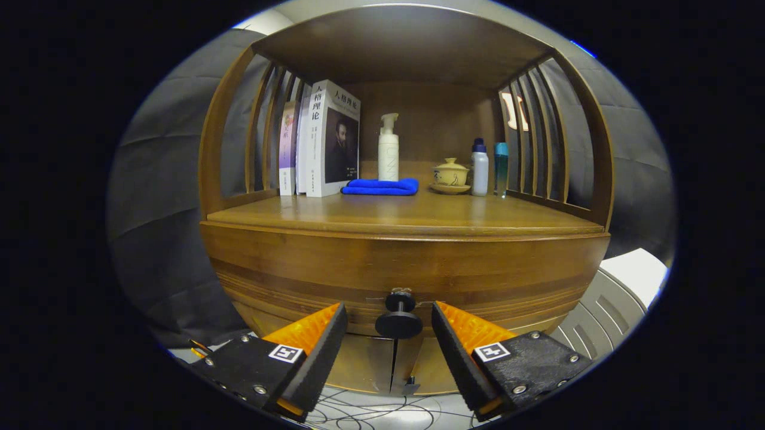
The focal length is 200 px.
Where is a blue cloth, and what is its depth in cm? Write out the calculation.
Position in the image: (373, 187)
Edge pixels: (345, 186), (418, 186)
Apparent size = 418 − 345 = 73 px
Actual size ≈ 13.6 cm
Depth = focal length × actual size ÷ apparent size = 200 × 13.6 ÷ 73 = 37.3 cm
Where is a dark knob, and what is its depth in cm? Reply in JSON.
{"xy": [397, 324], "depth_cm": 11.8}
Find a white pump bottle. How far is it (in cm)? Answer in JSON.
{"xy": [389, 139], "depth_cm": 37.2}
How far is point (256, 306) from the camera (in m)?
0.192
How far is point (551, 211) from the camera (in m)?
0.225
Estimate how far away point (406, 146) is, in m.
0.470
